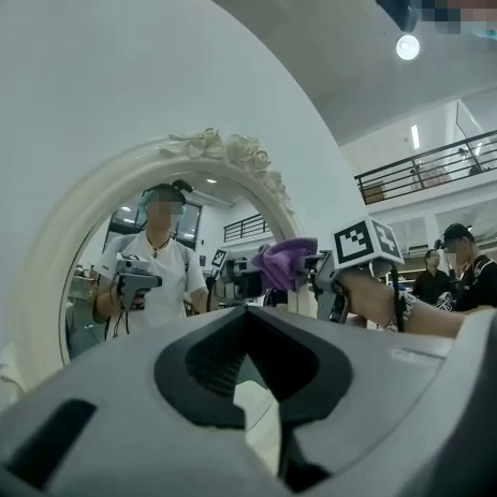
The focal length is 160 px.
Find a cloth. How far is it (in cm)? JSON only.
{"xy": [278, 261], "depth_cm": 33.1}
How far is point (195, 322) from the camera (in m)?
0.085
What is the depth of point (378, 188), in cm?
292.9
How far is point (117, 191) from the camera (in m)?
0.170
